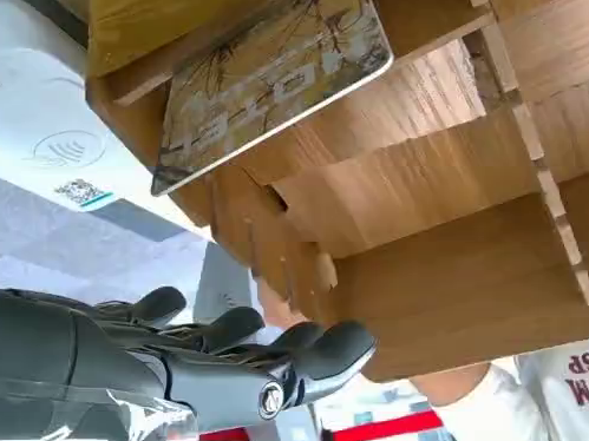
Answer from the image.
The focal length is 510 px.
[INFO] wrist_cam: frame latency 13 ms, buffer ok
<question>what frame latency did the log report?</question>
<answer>13 ms</answer>
<question>If you stretched a string from pixel (272, 248) straight to pixel (346, 182), how long would it be (centimeters)? Digits only.</question>
<answer>4.3</answer>
<question>Camera distance of the spot at (4, 98) (centimeters)? Digits only.</question>
<answer>18.3</answer>
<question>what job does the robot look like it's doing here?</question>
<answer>Handling a card at a wooden rack</answer>
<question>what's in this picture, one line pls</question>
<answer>A dark robotic hand next to a slotted wooden holder with a patterned card in it, and a white device with a contactless symbol to the left.</answer>
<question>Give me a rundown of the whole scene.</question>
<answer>A wooden holder with several slots and compartments fills the upper right, with a patterned card sitting in it at the top. Dark robotic fingers reach in from the lower left, near a white device with a contactless symbol and a QR code. In the background there's a pale tiled floor, some red strips and part of a person in a white shirt.</answer>
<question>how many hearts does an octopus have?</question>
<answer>Three</answer>
<question>From the camera's point of view, which is nearer: pixel (218, 131) or pixel (417, 280)?</question>
<answer>pixel (218, 131)</answer>
